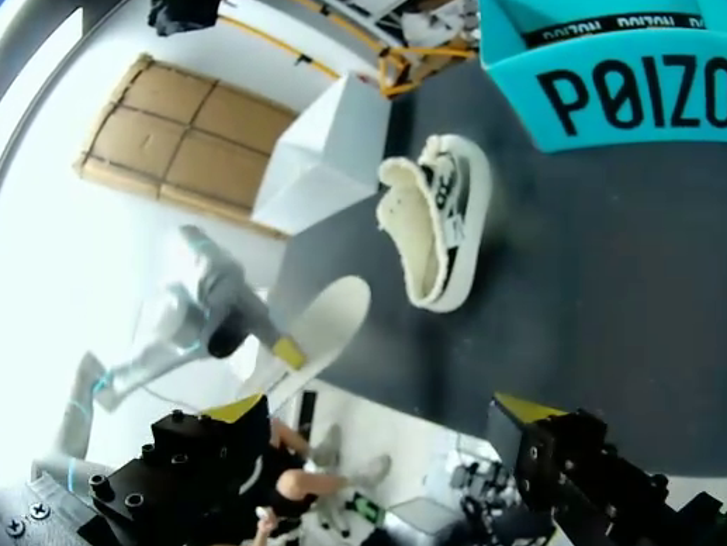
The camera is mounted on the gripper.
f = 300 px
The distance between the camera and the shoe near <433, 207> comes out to 31.2 centimetres.
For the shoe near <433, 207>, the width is 13.6 centimetres.
